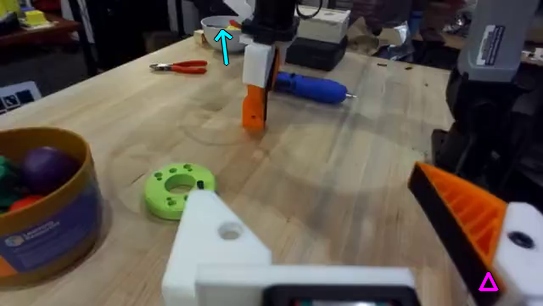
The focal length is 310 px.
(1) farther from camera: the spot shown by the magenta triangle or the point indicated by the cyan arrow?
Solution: point indicated by the cyan arrow
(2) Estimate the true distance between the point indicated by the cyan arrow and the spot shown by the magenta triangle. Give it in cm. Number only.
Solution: 78
